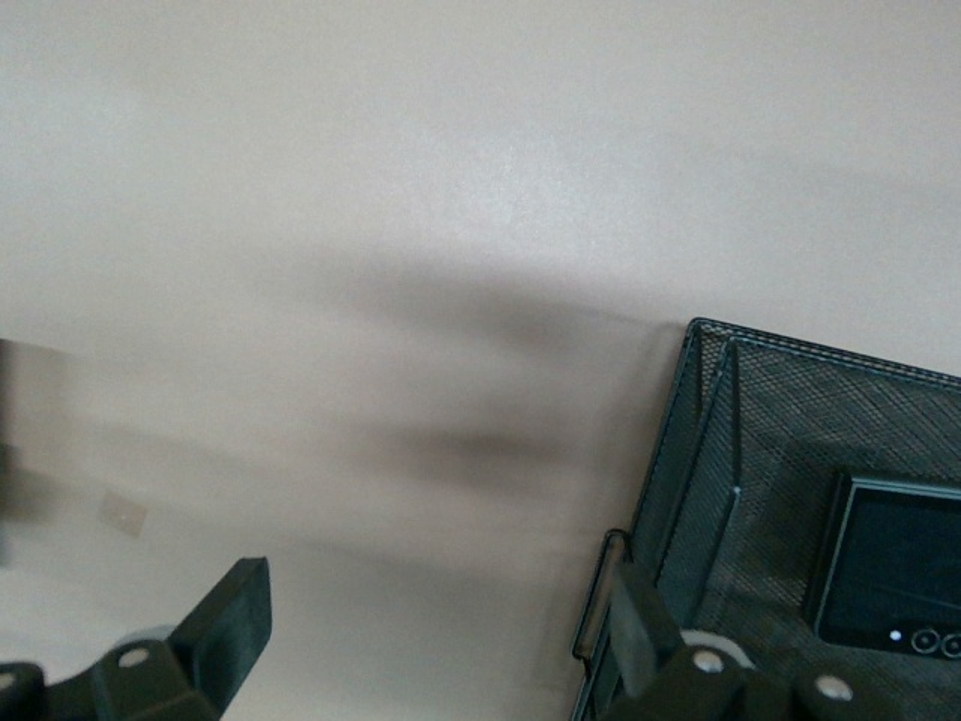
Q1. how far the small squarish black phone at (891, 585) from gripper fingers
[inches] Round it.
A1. The small squarish black phone at (891, 585) is 9 inches away.

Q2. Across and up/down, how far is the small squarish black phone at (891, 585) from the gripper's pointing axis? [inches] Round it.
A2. To center the small squarish black phone at (891, 585) on the tool axis, the gripper moves 8 inches right and 2 inches down.

